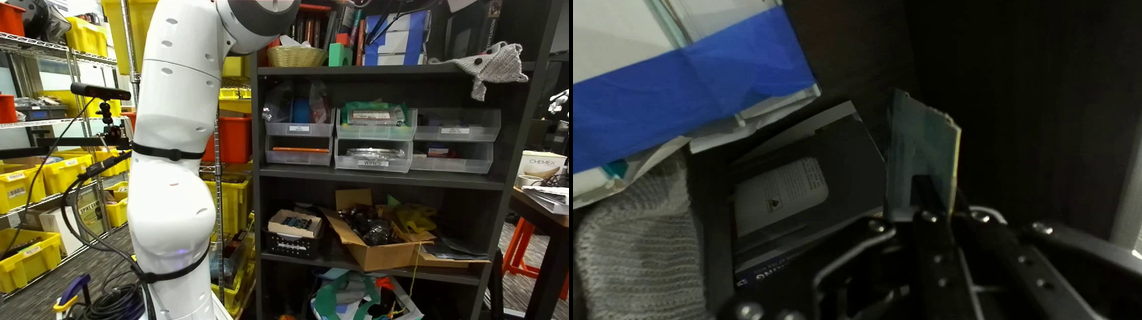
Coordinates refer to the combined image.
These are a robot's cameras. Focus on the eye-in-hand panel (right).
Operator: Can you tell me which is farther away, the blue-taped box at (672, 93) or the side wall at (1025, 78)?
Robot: the side wall
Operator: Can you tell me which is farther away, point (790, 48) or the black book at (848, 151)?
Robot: the black book at (848, 151)
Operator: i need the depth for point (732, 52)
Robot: 21.4cm
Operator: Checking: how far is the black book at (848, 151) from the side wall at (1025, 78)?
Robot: 24.3cm
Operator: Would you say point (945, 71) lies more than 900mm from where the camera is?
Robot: no
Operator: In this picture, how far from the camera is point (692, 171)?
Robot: 42.2cm
